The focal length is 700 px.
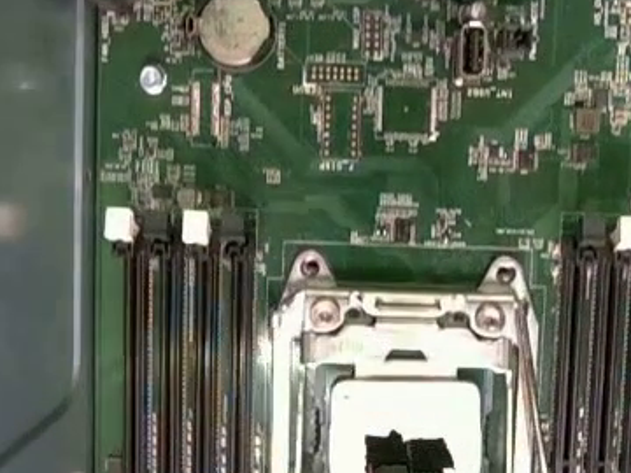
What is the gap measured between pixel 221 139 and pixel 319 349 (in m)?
0.065

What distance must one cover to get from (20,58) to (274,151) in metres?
0.068

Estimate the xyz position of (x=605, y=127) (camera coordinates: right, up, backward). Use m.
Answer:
(0.082, 0.031, -0.188)

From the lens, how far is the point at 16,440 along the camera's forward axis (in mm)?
171

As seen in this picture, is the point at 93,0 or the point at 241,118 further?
the point at 241,118

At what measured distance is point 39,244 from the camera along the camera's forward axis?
0.177m

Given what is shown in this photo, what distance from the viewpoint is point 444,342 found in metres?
0.192

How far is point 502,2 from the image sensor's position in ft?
0.612

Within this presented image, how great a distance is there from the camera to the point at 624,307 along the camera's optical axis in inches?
7.46

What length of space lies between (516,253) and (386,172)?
0.143 feet

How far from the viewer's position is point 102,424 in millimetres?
209

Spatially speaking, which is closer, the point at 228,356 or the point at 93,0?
the point at 93,0

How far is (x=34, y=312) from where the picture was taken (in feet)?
0.577

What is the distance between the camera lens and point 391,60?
19.1 cm

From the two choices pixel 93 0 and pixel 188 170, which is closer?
pixel 93 0

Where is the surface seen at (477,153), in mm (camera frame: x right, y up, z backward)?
(46, 24, -192)

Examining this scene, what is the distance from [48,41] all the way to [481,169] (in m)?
0.119

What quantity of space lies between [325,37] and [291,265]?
0.065 meters

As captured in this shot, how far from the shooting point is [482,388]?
0.637ft

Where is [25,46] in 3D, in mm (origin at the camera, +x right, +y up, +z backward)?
(-68, 45, -165)

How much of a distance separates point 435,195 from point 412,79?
0.033m
